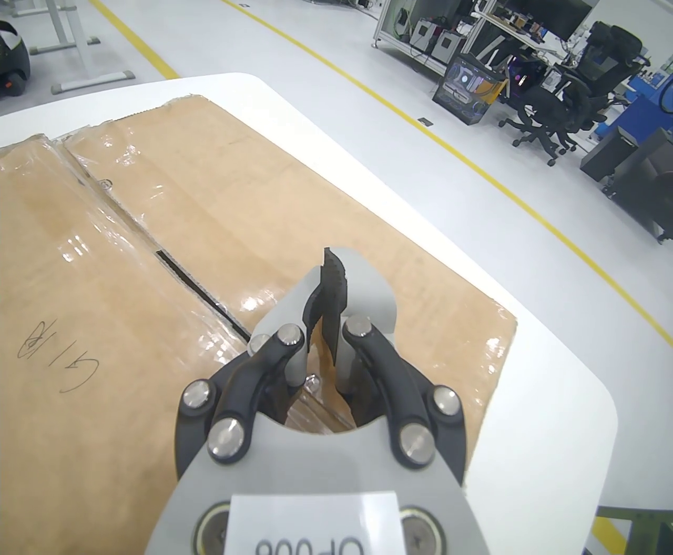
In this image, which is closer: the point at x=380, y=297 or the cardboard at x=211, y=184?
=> The point at x=380, y=297.
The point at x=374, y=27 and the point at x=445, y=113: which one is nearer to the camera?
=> The point at x=445, y=113.
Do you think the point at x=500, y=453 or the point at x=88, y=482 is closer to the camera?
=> The point at x=88, y=482.
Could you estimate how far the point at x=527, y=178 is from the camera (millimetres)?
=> 2014 millimetres.
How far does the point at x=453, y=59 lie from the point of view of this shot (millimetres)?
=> 2197 millimetres.
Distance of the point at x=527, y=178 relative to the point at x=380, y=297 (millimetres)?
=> 2698 millimetres.
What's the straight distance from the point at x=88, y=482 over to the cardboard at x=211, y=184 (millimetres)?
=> 154 millimetres.
